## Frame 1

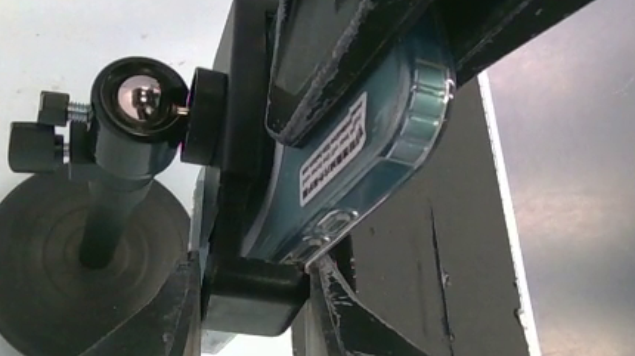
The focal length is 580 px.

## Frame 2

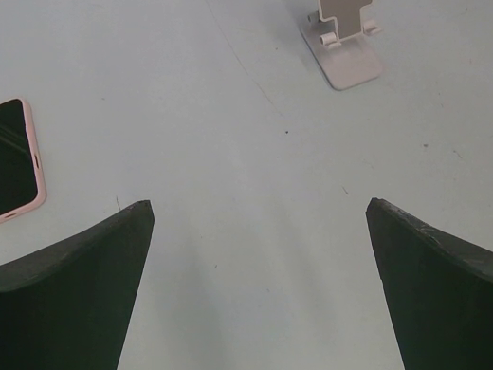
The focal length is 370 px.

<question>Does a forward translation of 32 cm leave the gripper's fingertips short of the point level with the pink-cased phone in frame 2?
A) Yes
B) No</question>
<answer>B)</answer>
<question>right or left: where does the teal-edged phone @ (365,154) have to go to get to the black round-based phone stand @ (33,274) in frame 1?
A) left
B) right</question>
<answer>A)</answer>
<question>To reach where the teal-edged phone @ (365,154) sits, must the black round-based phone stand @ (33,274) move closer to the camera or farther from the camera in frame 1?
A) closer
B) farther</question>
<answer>A)</answer>
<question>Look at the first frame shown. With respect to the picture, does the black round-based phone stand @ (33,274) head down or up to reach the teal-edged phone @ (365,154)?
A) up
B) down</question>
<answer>A)</answer>
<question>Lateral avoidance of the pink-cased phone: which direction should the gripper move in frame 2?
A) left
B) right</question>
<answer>B)</answer>
